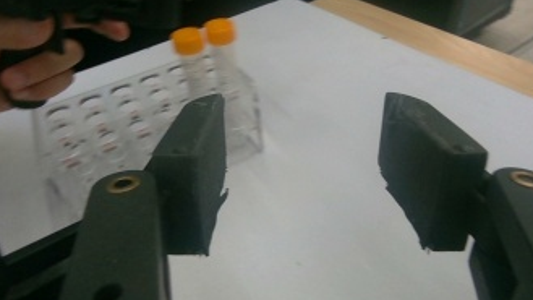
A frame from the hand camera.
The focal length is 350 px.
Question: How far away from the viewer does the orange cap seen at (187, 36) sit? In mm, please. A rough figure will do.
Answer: 228 mm

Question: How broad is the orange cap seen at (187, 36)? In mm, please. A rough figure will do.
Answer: 19 mm

